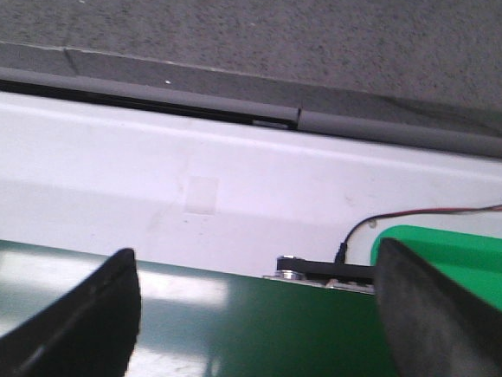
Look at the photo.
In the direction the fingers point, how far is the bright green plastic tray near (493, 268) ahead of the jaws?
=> Ignoring sideways offset, the bright green plastic tray near (493, 268) is ahead of the fingertips along the approach axis by 23.7 centimetres.
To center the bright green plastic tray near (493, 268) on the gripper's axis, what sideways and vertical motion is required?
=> The alignment correction needed for the bright green plastic tray near (493, 268) in gripper coordinates is 21.5 centimetres to the right and 16.1 centimetres down.
